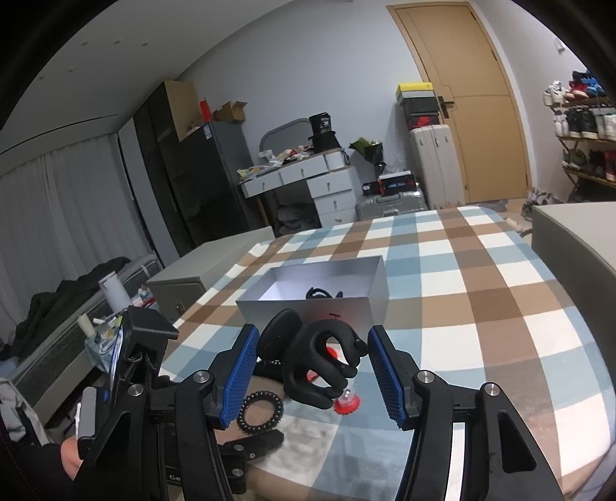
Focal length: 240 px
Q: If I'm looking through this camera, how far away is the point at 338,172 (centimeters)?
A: 168.8
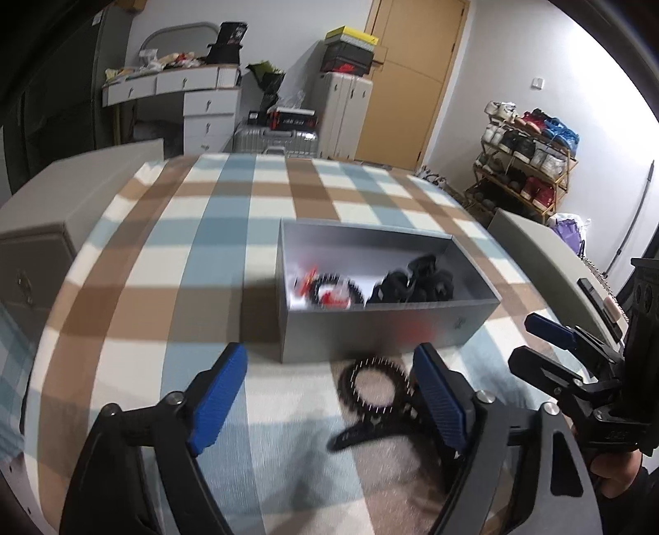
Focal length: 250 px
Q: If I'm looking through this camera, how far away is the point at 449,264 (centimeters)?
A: 25.3
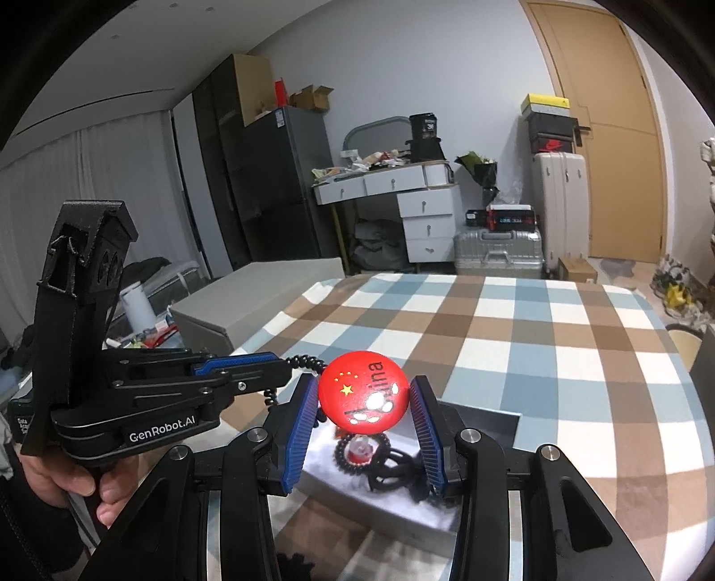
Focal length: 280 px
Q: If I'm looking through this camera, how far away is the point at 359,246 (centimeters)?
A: 202.2
